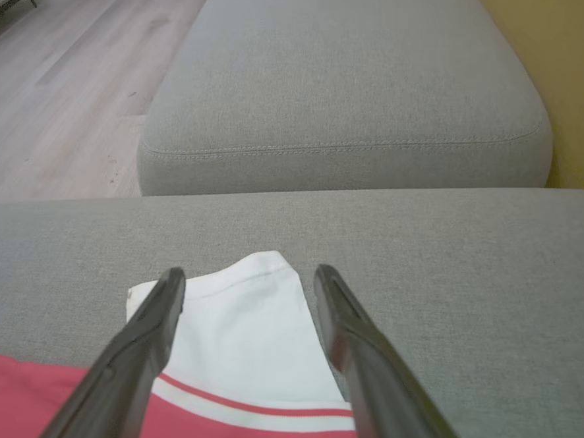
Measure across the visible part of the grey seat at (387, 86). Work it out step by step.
True span ≈ 51.4 cm
Opposite edges: (158, 91), (531, 83)
Span in the image = sqrt((531 - 158)^2 + (91 - 83)^2) = 373 px
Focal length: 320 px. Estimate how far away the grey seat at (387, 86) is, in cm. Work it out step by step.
Depth = focal length * true span / span in the image = 320 * 51.4 / 373 = 44.1 cm
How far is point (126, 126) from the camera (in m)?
1.12
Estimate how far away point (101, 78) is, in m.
1.37
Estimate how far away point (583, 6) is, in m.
0.34
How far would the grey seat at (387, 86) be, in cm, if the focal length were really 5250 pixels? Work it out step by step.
Depth = focal length * true span / span in the image = 5250 * 51.4 / 373 = 723.5 cm
